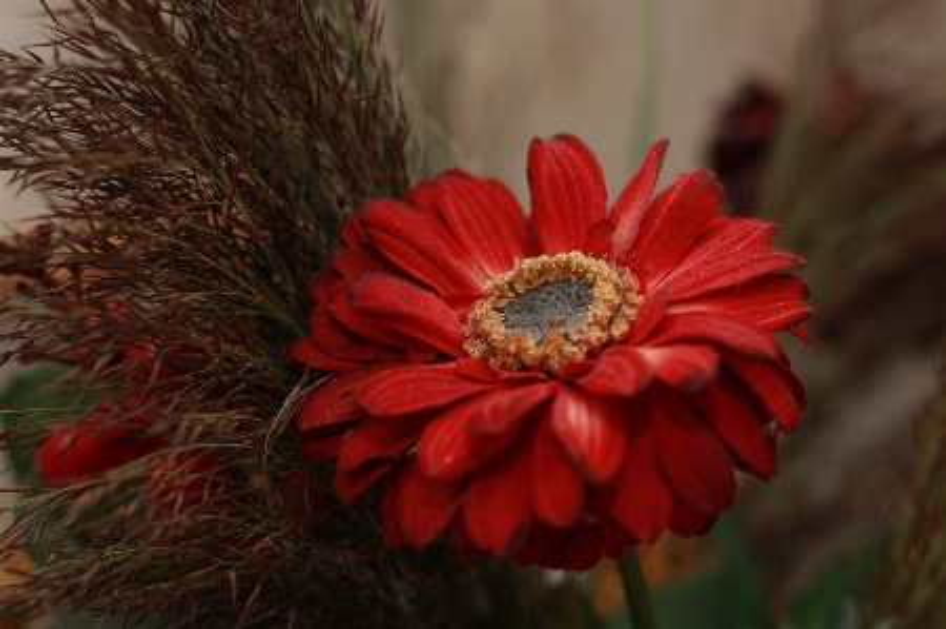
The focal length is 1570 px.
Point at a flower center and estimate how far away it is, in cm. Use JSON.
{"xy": [551, 312], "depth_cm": 30.9}
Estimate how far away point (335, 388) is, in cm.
29.4
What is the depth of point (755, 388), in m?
0.274
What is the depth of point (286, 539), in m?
0.303
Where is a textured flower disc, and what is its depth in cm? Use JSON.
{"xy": [553, 358], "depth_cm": 29.2}
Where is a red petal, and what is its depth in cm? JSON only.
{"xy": [730, 259], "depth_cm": 29.3}
